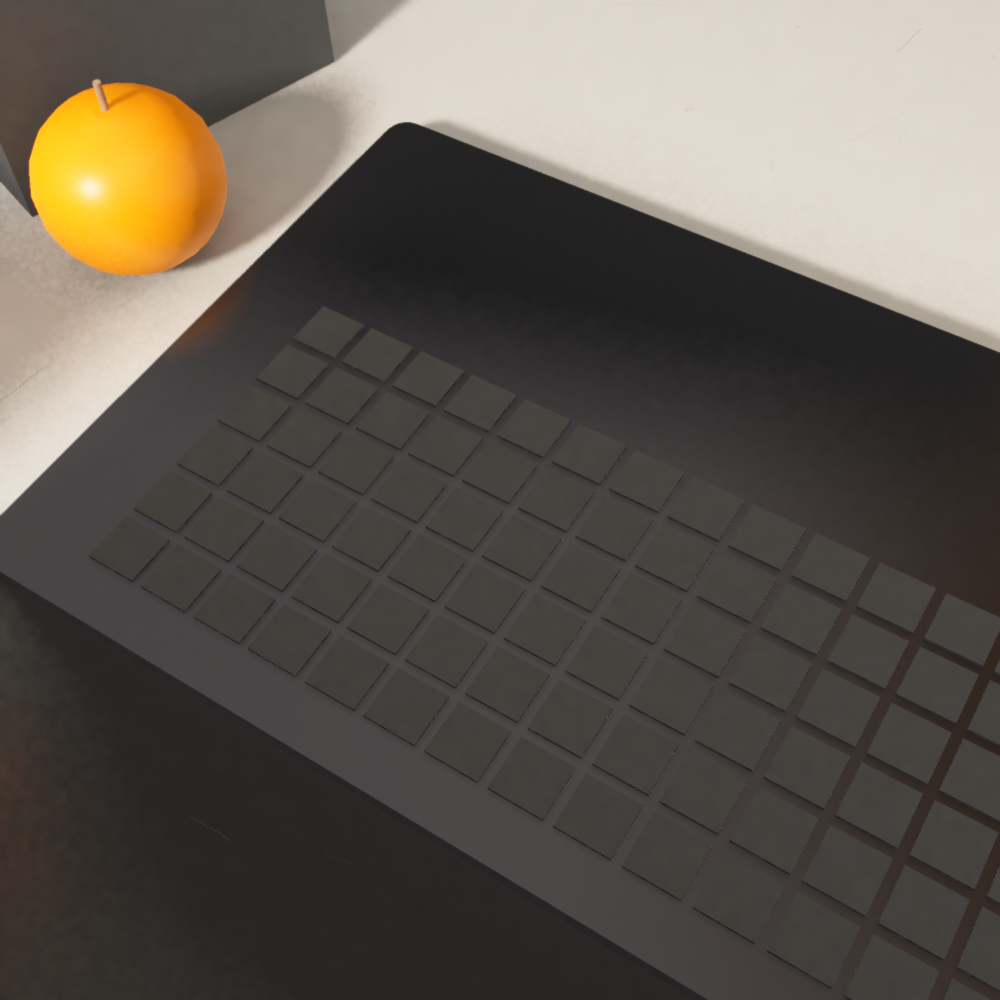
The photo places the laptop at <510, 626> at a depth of 13.9 inches.
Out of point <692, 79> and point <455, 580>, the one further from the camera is point <692, 79>.
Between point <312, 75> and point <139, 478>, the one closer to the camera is point <139, 478>.
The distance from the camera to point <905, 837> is 12.4 inches.
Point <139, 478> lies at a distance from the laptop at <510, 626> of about 4.7 inches.
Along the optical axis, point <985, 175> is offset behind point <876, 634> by 4.7 inches.
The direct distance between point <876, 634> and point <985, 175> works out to 8.1 inches.
